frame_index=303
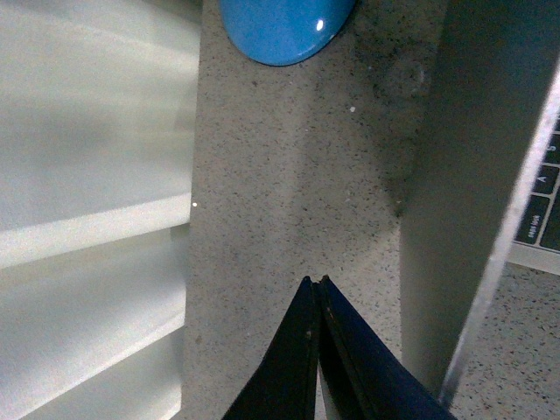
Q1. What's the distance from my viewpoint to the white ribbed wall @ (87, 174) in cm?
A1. 30.6 cm

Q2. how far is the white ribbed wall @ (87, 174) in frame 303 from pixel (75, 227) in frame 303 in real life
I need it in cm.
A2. 5.0 cm

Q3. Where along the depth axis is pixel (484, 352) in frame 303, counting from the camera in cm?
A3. 24.9 cm

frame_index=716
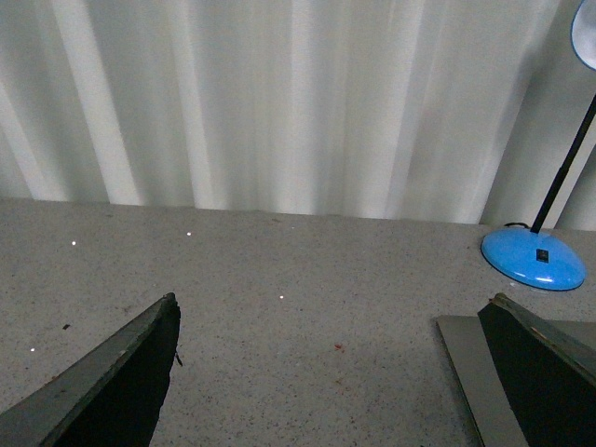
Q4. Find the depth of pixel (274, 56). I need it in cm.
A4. 50.9 cm

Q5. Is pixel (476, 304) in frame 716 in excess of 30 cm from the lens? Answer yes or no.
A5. yes

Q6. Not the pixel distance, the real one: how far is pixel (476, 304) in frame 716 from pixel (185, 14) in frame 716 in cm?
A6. 52.6 cm

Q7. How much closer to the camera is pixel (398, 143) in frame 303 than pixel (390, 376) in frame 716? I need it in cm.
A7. 10.9 cm

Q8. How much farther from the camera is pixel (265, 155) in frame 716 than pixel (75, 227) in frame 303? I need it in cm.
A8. 31.1 cm

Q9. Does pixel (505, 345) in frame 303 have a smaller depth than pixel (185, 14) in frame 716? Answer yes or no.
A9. yes

